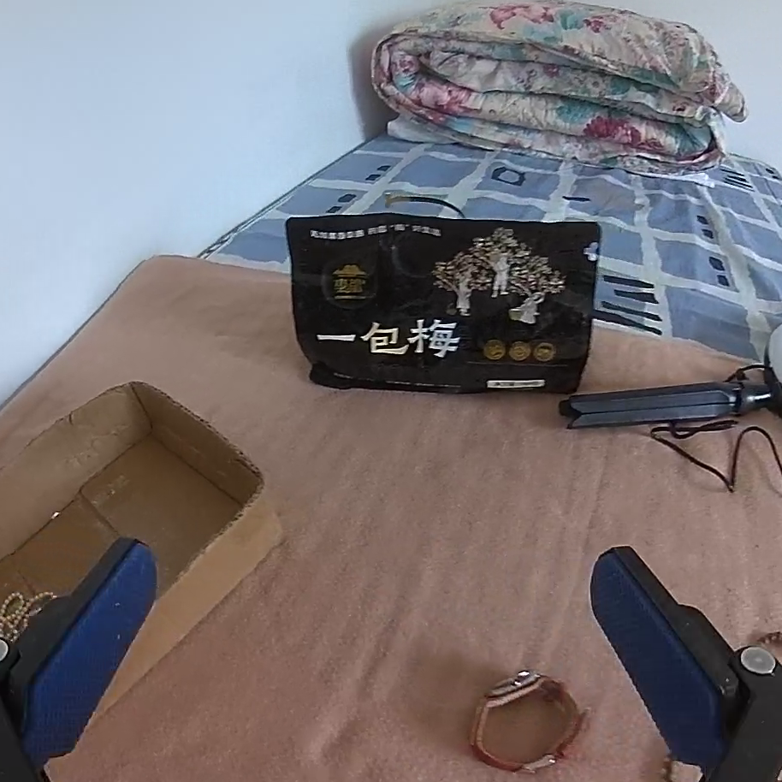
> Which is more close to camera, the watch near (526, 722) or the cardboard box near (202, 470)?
Pretty sure it's the watch.
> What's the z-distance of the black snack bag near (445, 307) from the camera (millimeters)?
Maybe 397 mm.
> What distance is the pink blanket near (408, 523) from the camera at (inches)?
It's 13.6 in away.
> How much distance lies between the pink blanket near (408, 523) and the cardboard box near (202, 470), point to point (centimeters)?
Best guess: 15.5 cm.
